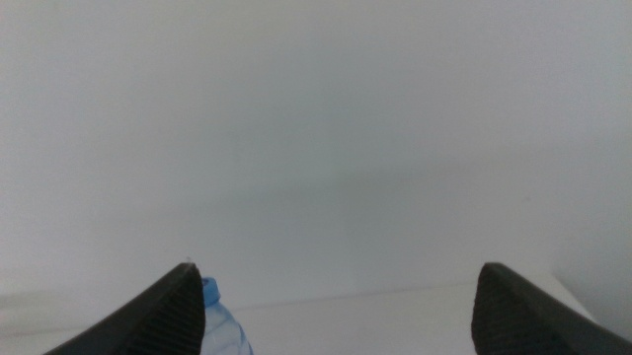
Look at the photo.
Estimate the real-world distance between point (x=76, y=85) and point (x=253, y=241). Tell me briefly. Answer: Just about 323 mm.
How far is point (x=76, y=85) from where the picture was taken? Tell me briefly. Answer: Around 609 mm.
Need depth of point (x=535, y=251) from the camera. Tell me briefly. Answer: I'd estimate 616 mm.
